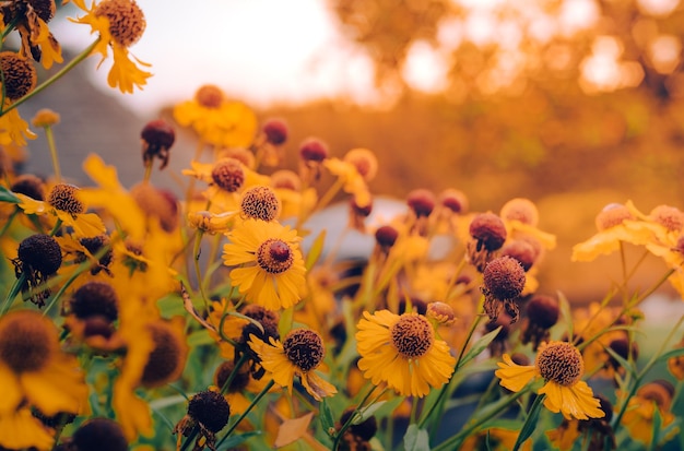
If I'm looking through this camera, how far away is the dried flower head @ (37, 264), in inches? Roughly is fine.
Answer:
13
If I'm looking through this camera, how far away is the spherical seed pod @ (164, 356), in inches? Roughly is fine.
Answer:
12
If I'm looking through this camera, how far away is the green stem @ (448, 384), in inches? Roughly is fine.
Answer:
16
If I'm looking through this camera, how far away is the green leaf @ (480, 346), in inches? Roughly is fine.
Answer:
14
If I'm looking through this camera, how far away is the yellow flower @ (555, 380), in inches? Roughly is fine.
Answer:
14
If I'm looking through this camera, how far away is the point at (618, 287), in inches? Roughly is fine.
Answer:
16
